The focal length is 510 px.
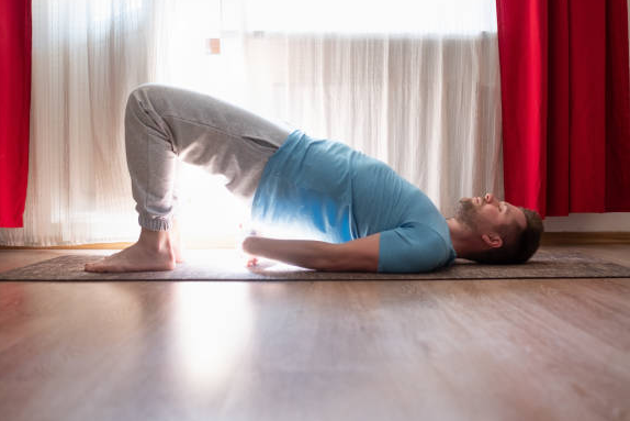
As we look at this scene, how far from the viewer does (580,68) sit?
2495mm

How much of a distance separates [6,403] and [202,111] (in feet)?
3.61

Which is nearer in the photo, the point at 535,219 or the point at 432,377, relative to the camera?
the point at 432,377

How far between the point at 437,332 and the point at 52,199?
84.7 inches

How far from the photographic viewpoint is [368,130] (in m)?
2.52

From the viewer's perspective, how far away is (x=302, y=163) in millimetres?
1636

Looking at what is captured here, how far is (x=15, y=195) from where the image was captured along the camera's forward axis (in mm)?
2425

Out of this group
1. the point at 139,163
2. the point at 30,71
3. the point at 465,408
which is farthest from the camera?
the point at 30,71

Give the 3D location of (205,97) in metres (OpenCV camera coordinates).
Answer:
(-0.35, -0.36, 1.62)

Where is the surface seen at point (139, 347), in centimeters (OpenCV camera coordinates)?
(-30, 24, 87)

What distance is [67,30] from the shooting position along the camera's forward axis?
2.45 metres

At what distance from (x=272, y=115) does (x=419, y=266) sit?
47.5 inches

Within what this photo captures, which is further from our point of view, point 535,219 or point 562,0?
point 562,0

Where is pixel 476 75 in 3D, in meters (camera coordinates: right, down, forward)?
(0.80, -0.67, 2.53)

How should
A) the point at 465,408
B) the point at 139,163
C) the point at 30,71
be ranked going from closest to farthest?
1. the point at 465,408
2. the point at 139,163
3. the point at 30,71

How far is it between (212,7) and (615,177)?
2.18 metres

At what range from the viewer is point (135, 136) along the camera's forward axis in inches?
63.4

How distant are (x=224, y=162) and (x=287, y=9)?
118 cm

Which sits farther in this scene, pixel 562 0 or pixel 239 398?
pixel 562 0

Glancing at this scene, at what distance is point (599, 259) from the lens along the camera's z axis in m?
1.98

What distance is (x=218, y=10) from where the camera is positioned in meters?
2.45

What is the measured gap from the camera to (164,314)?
3.68 feet

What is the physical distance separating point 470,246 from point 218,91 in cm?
141
